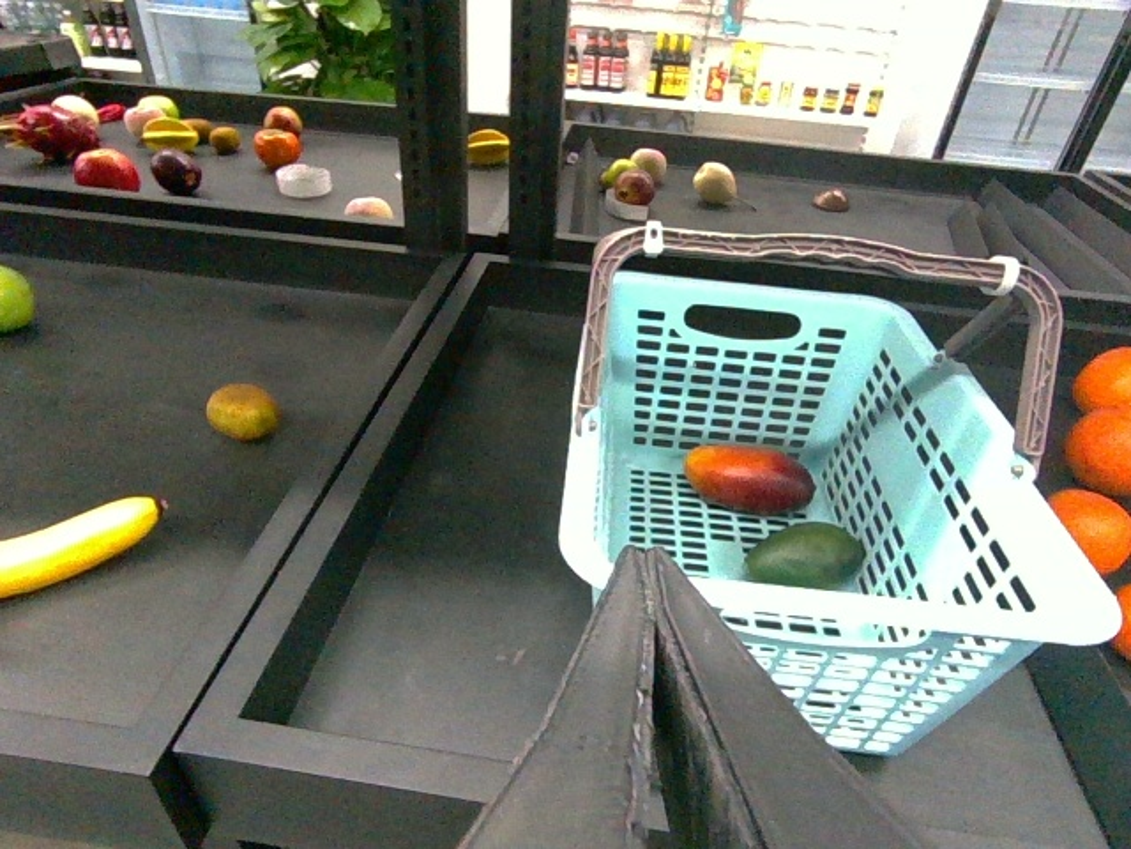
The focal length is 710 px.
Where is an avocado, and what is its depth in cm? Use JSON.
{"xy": [804, 552], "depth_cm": 56.2}
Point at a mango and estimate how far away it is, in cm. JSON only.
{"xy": [751, 478], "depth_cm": 63.9}
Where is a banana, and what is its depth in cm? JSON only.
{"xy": [73, 542], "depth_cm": 54.5}
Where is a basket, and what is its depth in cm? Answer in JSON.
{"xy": [990, 566], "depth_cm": 42.9}
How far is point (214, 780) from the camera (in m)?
0.40
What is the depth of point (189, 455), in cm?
69.2
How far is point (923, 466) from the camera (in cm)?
52.4
